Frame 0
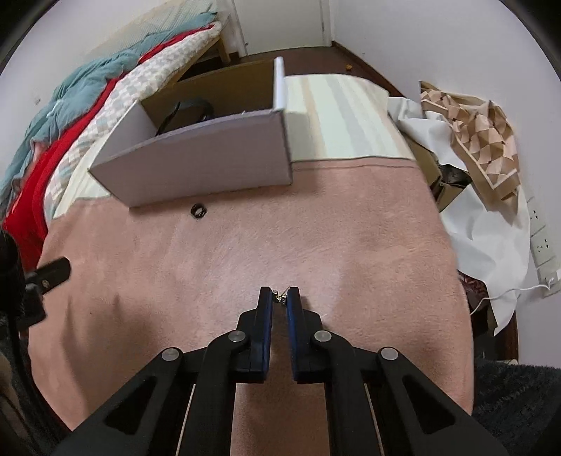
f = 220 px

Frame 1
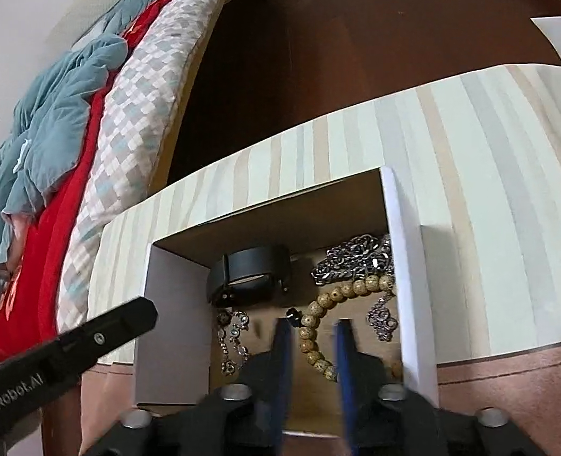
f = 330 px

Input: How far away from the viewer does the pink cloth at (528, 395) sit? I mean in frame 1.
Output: 12.0 cm
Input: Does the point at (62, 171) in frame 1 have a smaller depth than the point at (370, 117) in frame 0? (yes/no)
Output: No
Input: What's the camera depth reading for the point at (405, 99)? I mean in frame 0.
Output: 57.6 cm
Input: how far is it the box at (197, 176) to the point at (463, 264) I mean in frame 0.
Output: 58.7 cm
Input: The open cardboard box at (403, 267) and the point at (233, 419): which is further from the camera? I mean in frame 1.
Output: The open cardboard box at (403, 267)
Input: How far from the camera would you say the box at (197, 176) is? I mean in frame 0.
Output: 15.9 cm
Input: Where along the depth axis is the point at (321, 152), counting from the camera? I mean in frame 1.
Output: 26.9 cm
